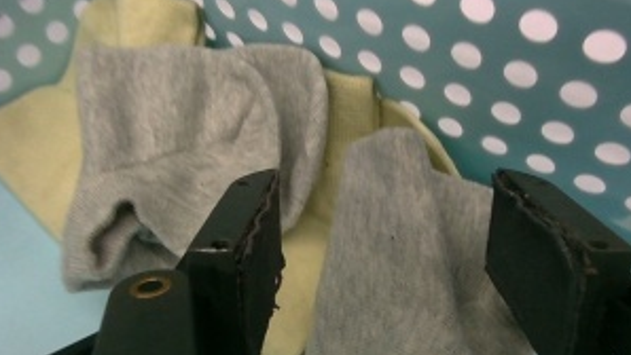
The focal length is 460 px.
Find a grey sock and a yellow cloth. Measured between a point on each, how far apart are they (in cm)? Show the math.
Grey sock: at (200, 117), depth ≈ 15.0 cm
Yellow cloth: at (24, 138), depth ≈ 17.8 cm
Offset in the image plane ≈ 7.8 cm
Depth offset = 17.8 - 15.0 = 2.8 cm
Total distance = sqrt(offset in the image plane^2 + depth offset^2) = sqrt(7.8^2 + 2.8^2) = 8.3 cm
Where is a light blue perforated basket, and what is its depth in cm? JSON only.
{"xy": [596, 75], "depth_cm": 10.8}
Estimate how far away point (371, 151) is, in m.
0.119
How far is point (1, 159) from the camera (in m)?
0.173
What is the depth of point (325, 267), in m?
0.123
